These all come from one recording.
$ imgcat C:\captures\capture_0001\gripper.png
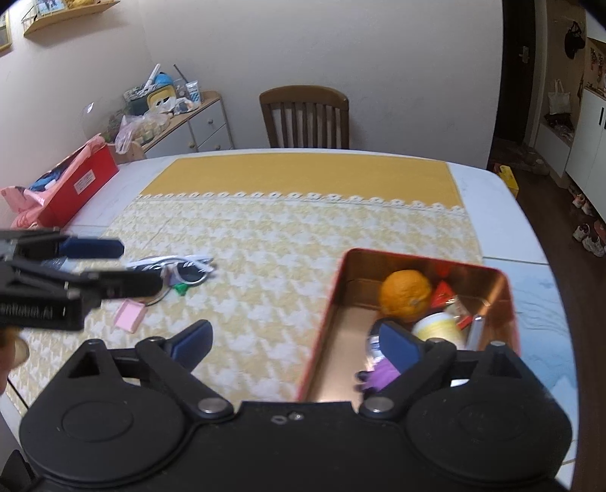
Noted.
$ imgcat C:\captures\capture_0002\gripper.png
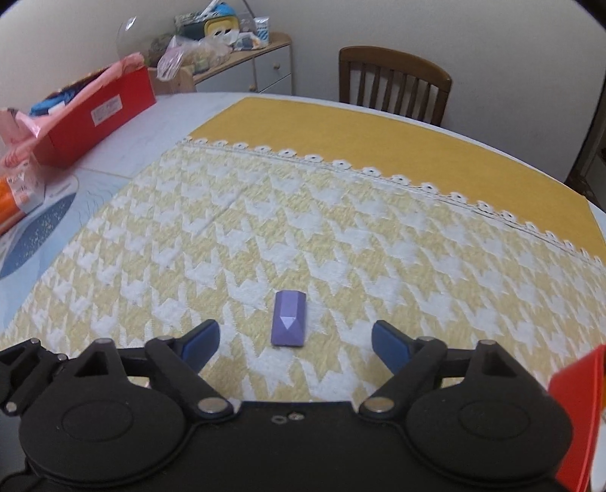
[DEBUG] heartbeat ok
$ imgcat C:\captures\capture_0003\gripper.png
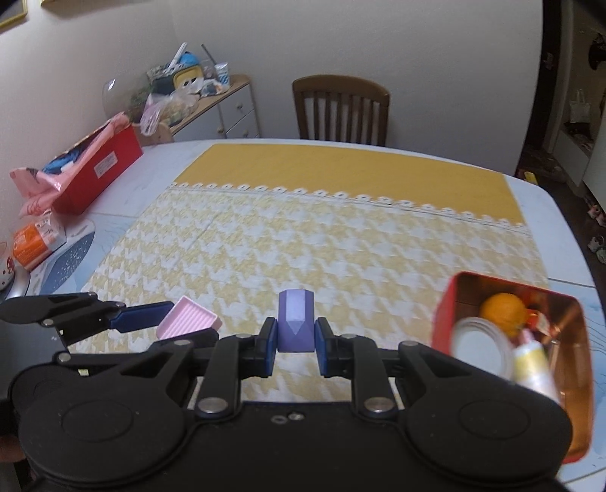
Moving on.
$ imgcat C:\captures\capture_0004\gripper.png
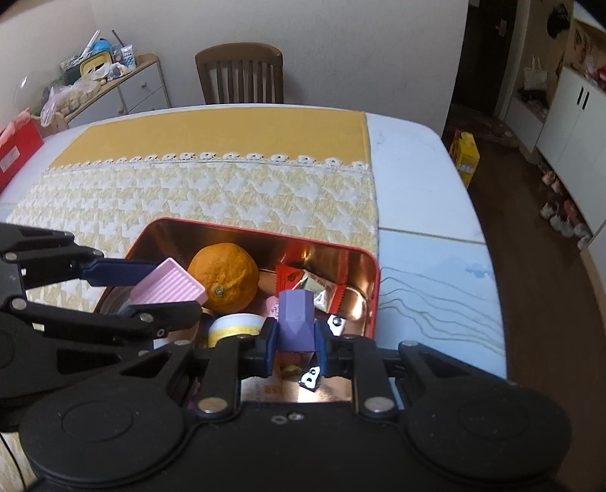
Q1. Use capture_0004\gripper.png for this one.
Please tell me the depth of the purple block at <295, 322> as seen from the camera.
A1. around 14 centimeters

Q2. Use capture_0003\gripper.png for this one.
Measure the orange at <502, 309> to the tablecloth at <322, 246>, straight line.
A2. around 24 centimeters

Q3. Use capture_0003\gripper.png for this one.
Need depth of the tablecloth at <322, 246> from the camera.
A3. around 37 centimeters

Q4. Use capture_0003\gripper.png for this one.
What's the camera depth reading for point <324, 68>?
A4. around 99 centimeters

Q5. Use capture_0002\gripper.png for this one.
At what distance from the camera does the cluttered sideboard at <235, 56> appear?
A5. around 70 centimeters

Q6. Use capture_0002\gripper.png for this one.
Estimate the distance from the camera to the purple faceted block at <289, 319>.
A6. around 18 centimeters

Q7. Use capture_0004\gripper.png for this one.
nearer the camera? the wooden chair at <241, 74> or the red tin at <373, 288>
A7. the red tin

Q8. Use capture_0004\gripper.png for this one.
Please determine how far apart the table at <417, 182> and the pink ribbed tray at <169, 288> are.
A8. around 30 centimeters

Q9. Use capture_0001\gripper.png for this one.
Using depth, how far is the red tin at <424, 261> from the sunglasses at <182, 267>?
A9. around 30 centimeters

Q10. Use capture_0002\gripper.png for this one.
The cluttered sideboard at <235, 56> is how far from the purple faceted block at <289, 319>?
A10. around 87 centimeters

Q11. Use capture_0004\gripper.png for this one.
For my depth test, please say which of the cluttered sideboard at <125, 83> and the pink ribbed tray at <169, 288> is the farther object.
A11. the cluttered sideboard

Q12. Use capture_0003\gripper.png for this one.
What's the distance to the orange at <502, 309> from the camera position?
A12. around 22 centimeters

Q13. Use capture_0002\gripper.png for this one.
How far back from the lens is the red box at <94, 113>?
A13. around 40 centimeters

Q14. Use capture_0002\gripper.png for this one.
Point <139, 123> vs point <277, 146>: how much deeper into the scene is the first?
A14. around 12 centimeters

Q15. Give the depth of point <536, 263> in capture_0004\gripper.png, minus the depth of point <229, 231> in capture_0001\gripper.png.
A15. 68 centimeters

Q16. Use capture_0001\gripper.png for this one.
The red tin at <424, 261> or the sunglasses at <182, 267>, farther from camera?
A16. the sunglasses

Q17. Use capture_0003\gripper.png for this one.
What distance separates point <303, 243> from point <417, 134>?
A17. around 103 centimeters

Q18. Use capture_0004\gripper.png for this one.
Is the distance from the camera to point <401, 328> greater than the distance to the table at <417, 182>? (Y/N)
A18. N

